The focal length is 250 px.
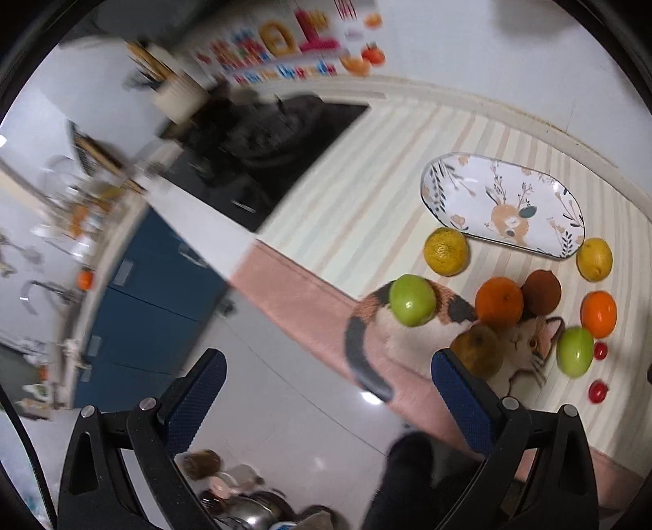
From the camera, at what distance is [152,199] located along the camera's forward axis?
0.714 m

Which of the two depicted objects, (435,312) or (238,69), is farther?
(238,69)

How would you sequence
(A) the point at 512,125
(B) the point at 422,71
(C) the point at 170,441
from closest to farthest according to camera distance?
1. (C) the point at 170,441
2. (A) the point at 512,125
3. (B) the point at 422,71

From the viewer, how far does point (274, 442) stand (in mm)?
1002

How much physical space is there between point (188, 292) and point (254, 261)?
38.28 inches

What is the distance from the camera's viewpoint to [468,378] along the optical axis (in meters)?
0.081

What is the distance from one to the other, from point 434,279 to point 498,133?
34.9cm

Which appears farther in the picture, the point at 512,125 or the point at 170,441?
the point at 512,125

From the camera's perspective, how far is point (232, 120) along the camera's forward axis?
0.707 meters

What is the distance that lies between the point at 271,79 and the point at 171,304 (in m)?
1.105

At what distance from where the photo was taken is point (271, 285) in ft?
1.227

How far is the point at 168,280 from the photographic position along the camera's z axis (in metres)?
1.024

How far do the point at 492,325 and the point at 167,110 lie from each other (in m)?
0.977

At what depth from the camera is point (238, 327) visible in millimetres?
1321

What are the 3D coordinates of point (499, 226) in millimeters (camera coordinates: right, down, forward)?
(234, -68, 278)

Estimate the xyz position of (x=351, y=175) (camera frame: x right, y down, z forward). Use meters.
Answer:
(0.042, -0.175, 0.409)

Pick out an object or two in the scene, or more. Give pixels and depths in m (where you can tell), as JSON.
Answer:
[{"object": "yellow citrus", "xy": [445, 251], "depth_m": 0.256}, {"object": "patterned oval plate", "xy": [503, 203], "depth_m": 0.288}, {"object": "brownish pear", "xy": [478, 348], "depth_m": 0.197}, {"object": "lemon", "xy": [593, 259]}, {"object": "black stove", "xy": [261, 150], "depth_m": 0.491}, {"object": "cat-pattern mat", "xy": [521, 350], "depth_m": 0.221}]

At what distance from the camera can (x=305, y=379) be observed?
42.72 inches
